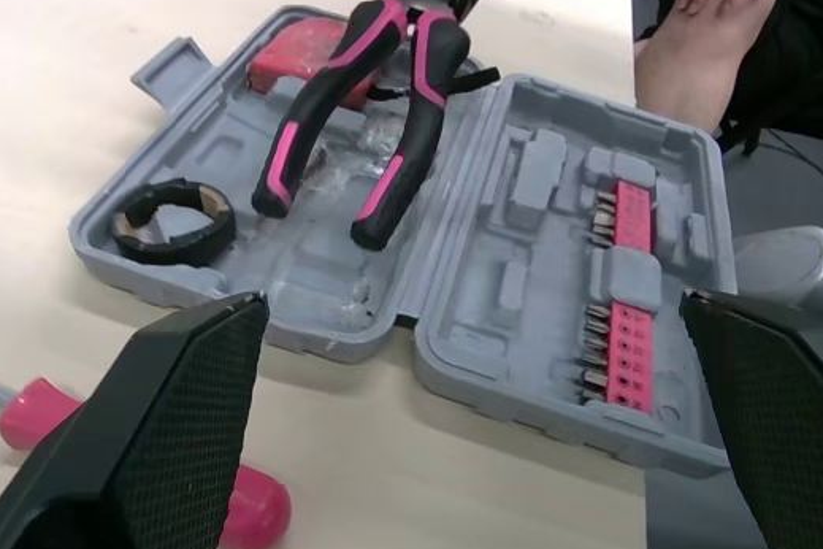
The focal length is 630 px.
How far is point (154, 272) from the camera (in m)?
0.213
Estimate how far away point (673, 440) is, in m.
0.197
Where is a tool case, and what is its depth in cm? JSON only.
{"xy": [490, 264], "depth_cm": 24.8}
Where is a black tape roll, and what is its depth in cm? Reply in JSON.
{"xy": [195, 248], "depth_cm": 22.4}
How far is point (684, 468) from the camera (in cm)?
20.1
